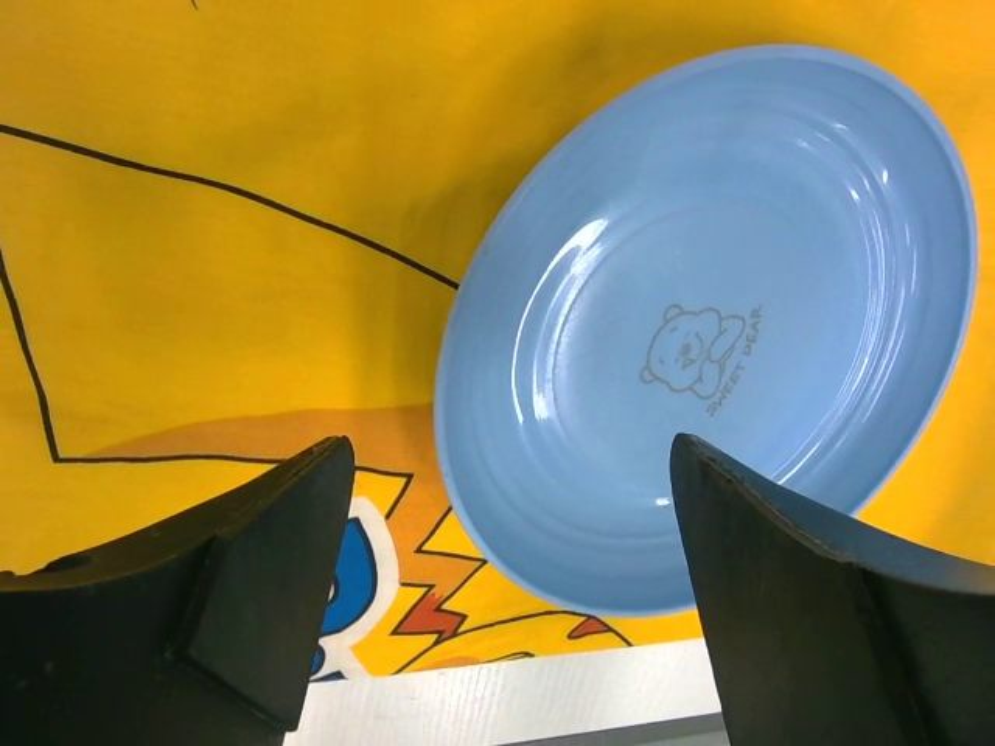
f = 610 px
To push the yellow cartoon-printed cloth located at 254,190 aside, should the gripper travel along the right or left part of the frame?

left

Is the horizontal gap from the yellow cartoon-printed cloth located at 254,190 to the left edge bigger than half the image width?

no

